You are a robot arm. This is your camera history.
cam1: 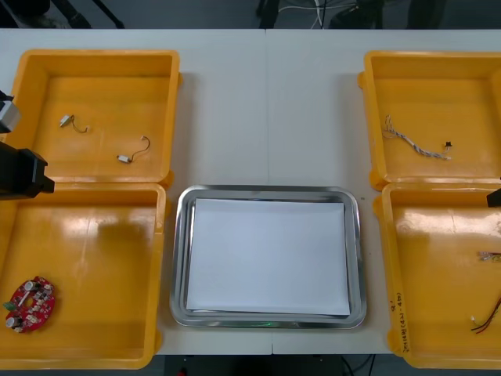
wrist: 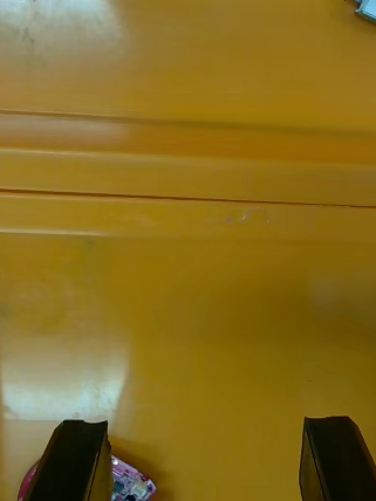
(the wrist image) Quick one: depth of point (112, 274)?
24.2 cm

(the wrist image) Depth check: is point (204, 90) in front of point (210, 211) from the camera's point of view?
no

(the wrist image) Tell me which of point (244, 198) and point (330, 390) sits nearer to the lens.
point (244, 198)

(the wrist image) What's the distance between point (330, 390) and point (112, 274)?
14.3 cm

